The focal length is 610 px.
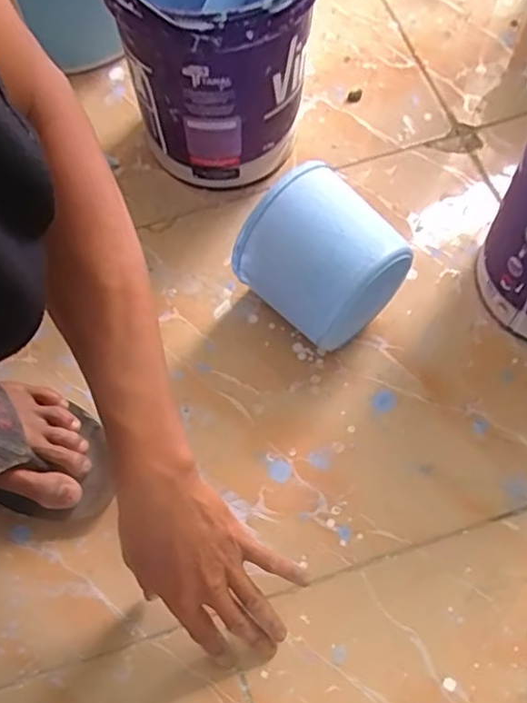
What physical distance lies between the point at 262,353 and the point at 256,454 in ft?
0.343

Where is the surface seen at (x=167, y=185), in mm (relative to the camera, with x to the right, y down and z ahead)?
(-106, -172, 709)

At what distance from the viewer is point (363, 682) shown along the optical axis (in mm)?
446

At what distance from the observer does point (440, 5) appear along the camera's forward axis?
829 millimetres

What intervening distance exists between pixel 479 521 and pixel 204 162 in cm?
43.4

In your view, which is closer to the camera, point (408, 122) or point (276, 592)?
point (276, 592)

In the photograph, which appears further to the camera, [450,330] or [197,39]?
[450,330]

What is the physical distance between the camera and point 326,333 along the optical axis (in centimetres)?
53.8

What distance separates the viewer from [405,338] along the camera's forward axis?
0.605 m

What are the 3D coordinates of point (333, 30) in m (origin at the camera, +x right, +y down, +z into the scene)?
(0.079, -0.359, 0.798)

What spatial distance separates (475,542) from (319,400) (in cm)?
18.8

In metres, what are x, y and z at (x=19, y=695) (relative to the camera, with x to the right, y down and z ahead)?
(-0.198, 0.278, 0.439)

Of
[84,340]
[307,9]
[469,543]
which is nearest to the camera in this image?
[84,340]

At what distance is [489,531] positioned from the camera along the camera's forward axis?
1.669 ft

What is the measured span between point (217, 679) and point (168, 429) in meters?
0.221

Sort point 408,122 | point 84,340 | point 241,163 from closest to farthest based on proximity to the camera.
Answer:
point 84,340
point 241,163
point 408,122

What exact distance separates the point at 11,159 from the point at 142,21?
338mm

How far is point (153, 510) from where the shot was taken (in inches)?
15.03

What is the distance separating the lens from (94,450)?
0.533 meters

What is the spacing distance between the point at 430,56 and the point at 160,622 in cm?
69.1

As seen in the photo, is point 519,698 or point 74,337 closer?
point 74,337

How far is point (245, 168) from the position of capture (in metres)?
0.670

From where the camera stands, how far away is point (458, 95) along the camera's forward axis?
29.58 inches
